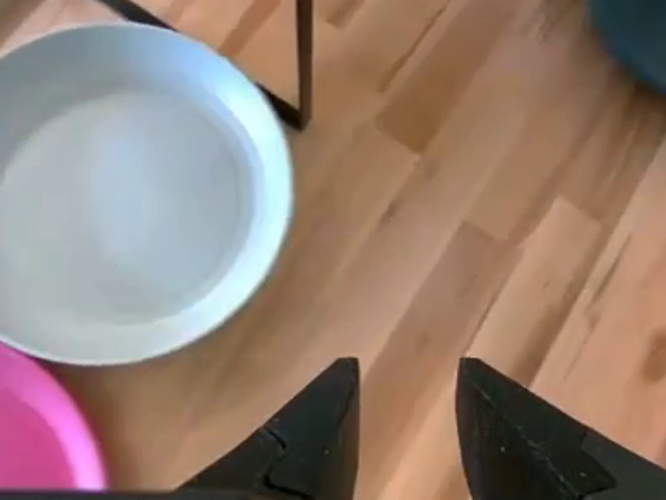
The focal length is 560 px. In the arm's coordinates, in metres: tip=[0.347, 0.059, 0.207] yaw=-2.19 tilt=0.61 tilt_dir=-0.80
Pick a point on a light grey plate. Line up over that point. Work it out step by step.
Light grey plate: at (107, 190)
Spot straight below the gripper: (338, 413)
Offset right in the picture: about -0.137 m
Offset up in the picture: about 0.127 m
Picture right, in the arm's axes = (cos(yaw), sin(yaw)) = (cos(-2.19), sin(-2.19)) = (-0.580, -0.814)
Picture up, in the arm's axes = (-sin(yaw), cos(yaw)) = (0.814, -0.580)
Move = offset right * picture right + offset up * picture up = -0.137 * (-0.580, -0.814) + 0.127 * (0.814, -0.580) = (0.183, 0.038) m
New position = tip + move = (0.347, 0.059) + (0.183, 0.038) = (0.530, 0.097) m
Length of the move = sqrt(0.183^2 + 0.038^2) = 0.187 m
Lined up before the move (within 0.02 m)? 0.187 >= 0.02, so no
